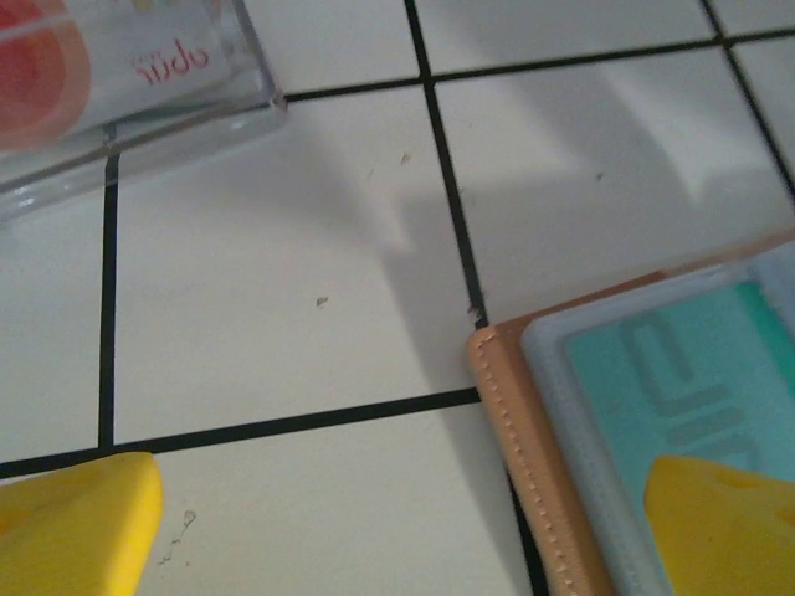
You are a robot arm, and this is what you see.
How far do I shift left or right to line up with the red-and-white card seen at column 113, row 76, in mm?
Close to 81 mm left.
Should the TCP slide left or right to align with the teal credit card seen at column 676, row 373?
Going by the photo, right.
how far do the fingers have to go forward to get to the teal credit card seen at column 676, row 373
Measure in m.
0.029 m along the approach axis.
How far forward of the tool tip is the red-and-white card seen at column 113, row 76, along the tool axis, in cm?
8.0 cm along the approach axis.
